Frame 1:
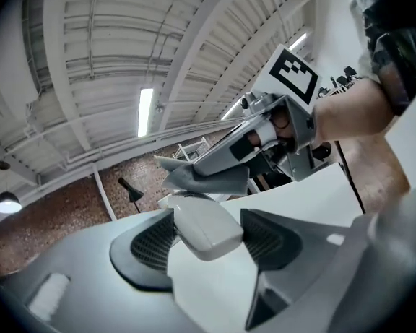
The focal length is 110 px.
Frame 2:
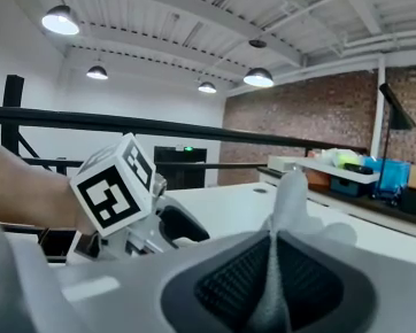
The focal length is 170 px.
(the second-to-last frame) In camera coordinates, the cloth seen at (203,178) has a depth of 13.6 cm.
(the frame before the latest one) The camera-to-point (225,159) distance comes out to 11.7 cm.
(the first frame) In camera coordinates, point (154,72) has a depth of 145.3 cm.
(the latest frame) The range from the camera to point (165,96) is 537.4 cm.
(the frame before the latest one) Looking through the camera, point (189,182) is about 13.9 cm away.
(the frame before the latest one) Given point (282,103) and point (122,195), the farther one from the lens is point (122,195).
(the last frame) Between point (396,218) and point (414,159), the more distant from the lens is point (414,159).
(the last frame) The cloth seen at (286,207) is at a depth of 11.7 cm.
